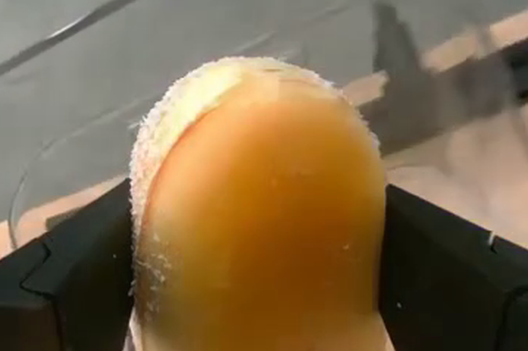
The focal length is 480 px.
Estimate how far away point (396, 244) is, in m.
0.084
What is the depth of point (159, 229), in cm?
8.0
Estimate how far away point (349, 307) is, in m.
0.083
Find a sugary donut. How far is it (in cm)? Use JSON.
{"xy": [255, 209], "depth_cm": 7.7}
